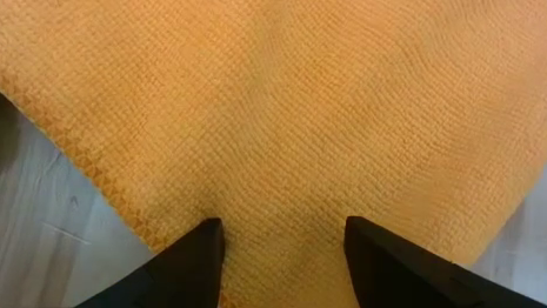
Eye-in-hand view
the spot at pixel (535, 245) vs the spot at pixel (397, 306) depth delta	5.3 centimeters
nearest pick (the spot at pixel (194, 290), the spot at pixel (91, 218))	The spot at pixel (194, 290)
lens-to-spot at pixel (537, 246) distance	13.0 centimeters
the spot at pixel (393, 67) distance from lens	12.7 centimeters
